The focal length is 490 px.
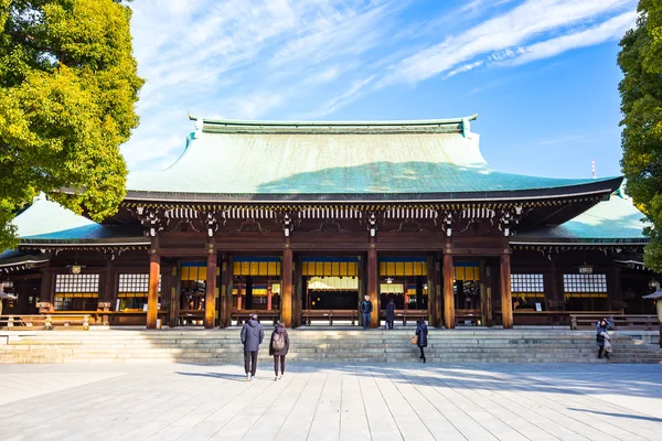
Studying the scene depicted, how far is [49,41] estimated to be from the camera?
1032 cm

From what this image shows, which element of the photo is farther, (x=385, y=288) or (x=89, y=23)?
(x=385, y=288)

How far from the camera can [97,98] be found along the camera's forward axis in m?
11.0

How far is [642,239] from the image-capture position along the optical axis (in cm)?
2106

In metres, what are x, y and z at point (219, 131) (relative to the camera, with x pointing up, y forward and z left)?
(5.06, 28.02, 6.38)

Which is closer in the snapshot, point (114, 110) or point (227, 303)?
point (114, 110)

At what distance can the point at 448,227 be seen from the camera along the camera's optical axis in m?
20.4

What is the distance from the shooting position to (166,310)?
22859 millimetres

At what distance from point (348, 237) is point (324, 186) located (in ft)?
7.85

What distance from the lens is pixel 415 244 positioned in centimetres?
2062

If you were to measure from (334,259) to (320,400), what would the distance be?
46.3 ft

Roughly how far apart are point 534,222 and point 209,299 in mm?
15264

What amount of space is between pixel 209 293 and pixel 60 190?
911 centimetres

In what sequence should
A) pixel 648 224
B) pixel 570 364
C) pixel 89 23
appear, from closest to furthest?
1. pixel 89 23
2. pixel 570 364
3. pixel 648 224

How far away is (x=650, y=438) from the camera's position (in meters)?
7.04

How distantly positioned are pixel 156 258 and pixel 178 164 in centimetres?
573

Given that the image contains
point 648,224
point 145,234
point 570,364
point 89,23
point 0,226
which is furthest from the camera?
point 648,224

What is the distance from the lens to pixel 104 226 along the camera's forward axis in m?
23.4

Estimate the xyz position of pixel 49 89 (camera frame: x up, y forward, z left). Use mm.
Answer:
(2481, 9328, 5349)

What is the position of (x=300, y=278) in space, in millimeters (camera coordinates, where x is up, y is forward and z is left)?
(-2767, 23484, 1449)

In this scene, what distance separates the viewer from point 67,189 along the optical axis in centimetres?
1449

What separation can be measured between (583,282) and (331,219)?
485 inches

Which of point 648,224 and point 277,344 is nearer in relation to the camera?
point 277,344
